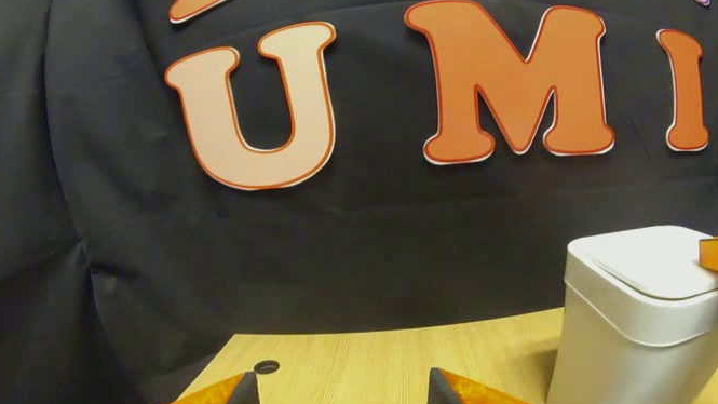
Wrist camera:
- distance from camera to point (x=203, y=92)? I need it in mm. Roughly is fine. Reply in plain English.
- Close to 555mm.
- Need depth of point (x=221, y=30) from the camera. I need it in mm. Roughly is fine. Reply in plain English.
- Depth: 520mm.
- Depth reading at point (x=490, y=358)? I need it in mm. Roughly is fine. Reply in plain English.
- I'd estimate 510mm.
